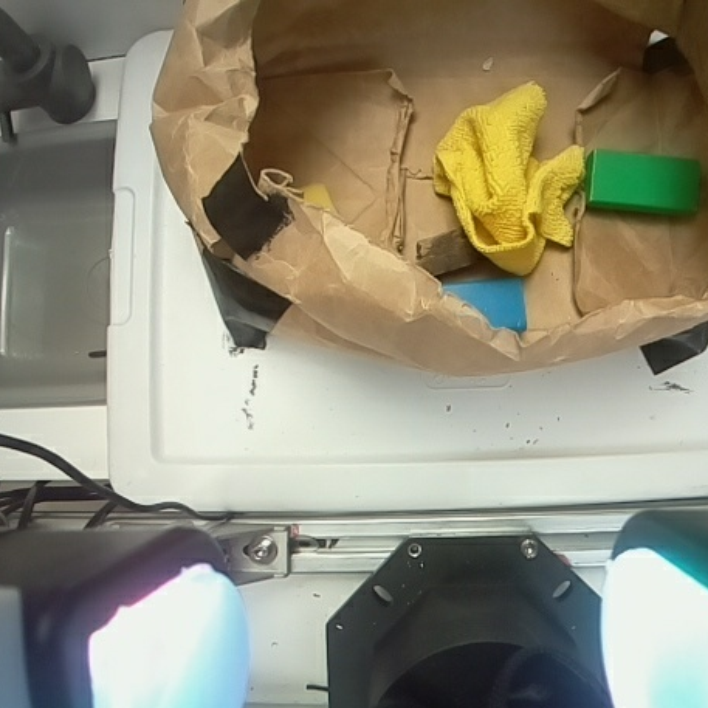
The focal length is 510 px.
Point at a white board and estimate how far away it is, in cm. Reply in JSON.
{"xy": [476, 428], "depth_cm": 28.6}
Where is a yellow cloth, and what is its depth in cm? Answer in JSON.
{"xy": [508, 169], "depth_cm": 24.8}
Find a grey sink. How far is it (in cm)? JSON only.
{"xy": [17, 262], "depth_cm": 36.9}
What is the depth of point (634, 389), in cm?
28.6
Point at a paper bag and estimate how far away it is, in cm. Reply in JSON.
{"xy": [349, 281], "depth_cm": 17.2}
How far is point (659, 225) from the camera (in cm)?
28.9
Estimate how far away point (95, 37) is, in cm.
30.4
